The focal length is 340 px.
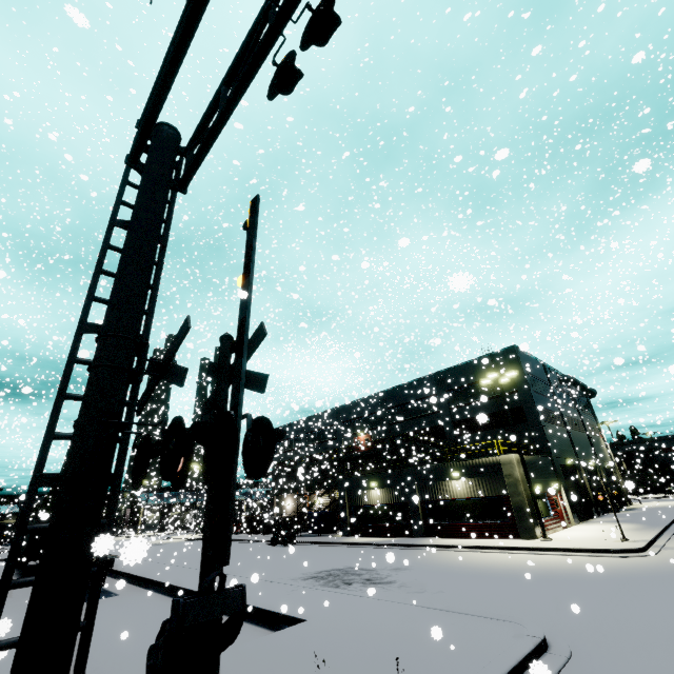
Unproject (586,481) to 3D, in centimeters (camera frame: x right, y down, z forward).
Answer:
(2336, 1358, 3161)

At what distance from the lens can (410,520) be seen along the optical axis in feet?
87.2

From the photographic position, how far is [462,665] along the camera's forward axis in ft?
19.9

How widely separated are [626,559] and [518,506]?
277 inches

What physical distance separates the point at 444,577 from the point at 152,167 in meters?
16.8

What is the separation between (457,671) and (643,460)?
3582 inches

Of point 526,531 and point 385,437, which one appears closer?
point 526,531

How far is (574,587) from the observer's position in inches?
438

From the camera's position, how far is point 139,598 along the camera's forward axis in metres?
15.4

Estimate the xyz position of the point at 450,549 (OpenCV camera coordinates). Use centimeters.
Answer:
(683, 1280, 2033)

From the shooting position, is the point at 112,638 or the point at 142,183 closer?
the point at 142,183

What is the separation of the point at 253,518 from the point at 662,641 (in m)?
41.2

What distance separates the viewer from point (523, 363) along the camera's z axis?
3153 centimetres

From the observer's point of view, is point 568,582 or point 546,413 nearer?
point 568,582

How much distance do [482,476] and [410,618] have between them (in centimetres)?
1718

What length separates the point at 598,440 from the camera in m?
42.0

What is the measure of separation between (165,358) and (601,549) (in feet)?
67.7

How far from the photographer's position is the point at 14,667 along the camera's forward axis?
2.83 m

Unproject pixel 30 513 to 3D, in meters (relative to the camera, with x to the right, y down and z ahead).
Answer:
(-3.21, 1.85, 3.53)

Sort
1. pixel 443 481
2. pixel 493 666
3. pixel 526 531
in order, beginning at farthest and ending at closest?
pixel 443 481, pixel 526 531, pixel 493 666

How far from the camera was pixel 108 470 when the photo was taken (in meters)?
3.70

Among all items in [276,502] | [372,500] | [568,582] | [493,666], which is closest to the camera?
[493,666]

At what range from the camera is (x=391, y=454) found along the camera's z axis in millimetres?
38719
